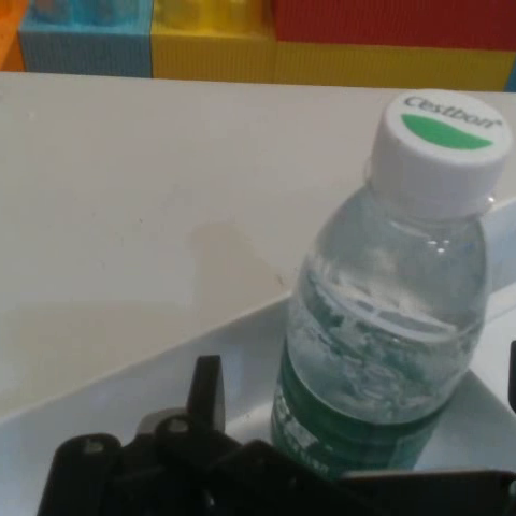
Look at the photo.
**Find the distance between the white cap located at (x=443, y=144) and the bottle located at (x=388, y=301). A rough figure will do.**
Approx. 49 mm.

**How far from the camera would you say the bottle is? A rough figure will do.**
Approx. 182 mm.

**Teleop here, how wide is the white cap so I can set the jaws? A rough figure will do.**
Approx. 31 mm.

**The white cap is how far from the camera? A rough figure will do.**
Approx. 154 mm.

